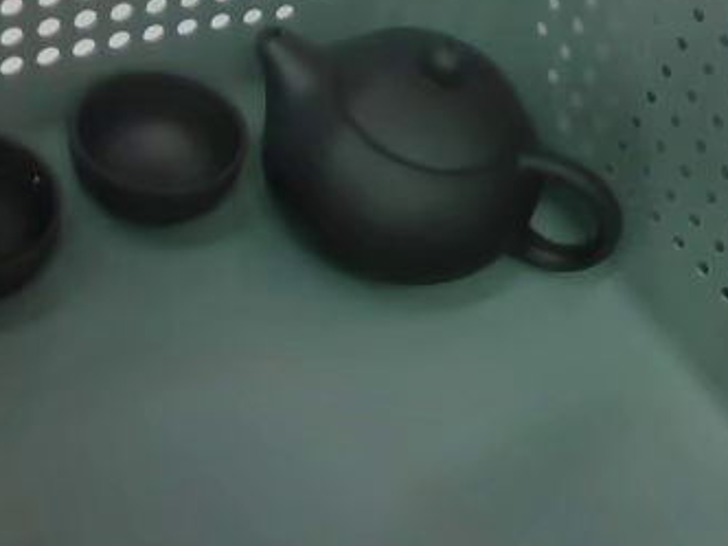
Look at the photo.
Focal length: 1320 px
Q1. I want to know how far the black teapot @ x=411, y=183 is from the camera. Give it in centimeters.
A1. 36.2 cm

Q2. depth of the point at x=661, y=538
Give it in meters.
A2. 0.358 m

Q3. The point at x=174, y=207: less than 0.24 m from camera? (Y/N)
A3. N

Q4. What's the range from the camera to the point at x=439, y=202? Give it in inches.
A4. 14.4 in

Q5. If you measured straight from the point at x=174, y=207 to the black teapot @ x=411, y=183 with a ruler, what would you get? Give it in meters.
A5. 0.066 m

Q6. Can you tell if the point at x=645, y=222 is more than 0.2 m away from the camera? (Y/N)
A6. Y

